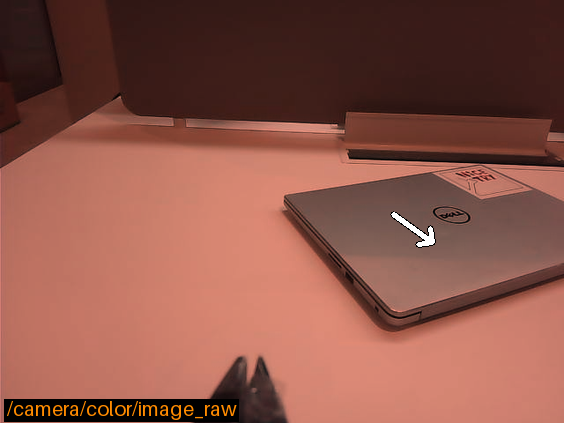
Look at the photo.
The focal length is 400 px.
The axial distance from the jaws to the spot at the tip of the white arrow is 28.2cm.
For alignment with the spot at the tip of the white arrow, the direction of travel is right.
